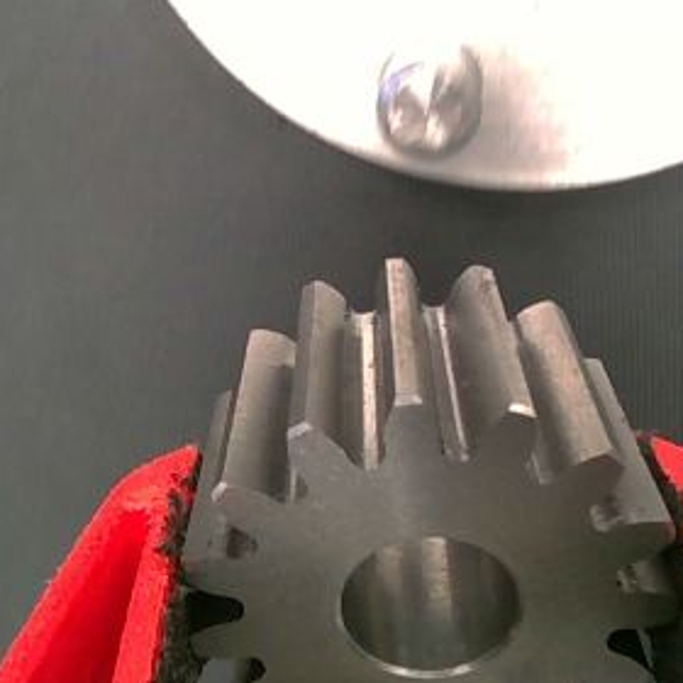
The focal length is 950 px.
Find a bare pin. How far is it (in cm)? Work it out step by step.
Pixel: (425, 103)
Edges: (376, 102), (479, 102)
Size in pixels = 479 − 376 = 103 px
Actual size ≈ 1.7 cm
Depth = focal length × actual size / size in pixels = 950 × 1.7 / 103 = 15.7 cm
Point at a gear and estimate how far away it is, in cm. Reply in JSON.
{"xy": [425, 584], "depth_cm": 8.9}
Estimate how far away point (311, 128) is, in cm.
15.5
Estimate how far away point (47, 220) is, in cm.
17.1
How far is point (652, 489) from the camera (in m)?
0.079
